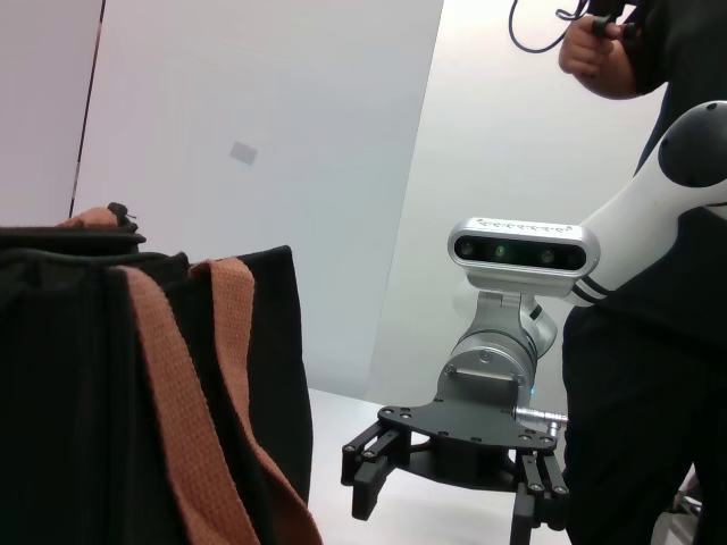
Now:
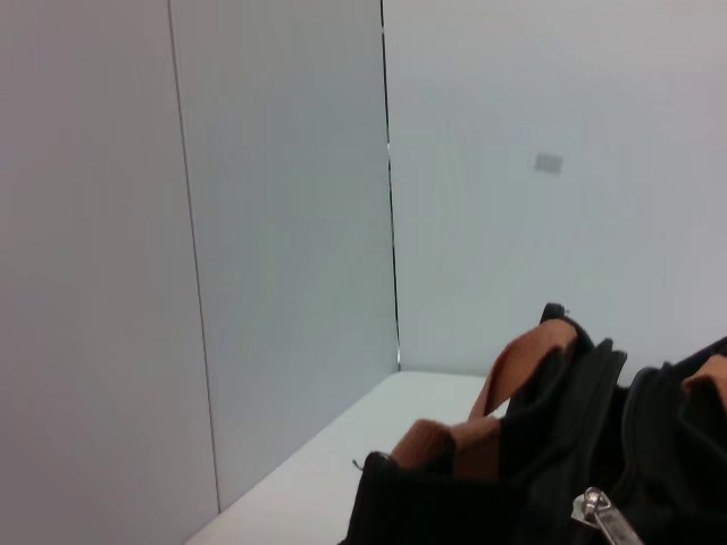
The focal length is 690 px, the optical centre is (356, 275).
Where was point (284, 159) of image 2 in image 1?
out of view
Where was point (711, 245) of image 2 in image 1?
[367, 261]
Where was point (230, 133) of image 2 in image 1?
out of view
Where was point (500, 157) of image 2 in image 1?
[200, 134]
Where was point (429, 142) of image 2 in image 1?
[133, 101]
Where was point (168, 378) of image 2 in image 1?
out of view
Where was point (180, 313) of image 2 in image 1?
out of view
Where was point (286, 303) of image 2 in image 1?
out of view
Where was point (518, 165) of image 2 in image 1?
[215, 147]
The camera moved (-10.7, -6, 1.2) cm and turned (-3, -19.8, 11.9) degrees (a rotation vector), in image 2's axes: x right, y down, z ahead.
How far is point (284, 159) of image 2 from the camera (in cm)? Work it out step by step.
In image 1: out of view, so can't triangulate
Estimated depth ≈ 67.8 cm
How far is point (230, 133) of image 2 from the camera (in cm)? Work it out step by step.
In image 1: out of view, so can't triangulate
Estimated depth ≈ 60.0 cm
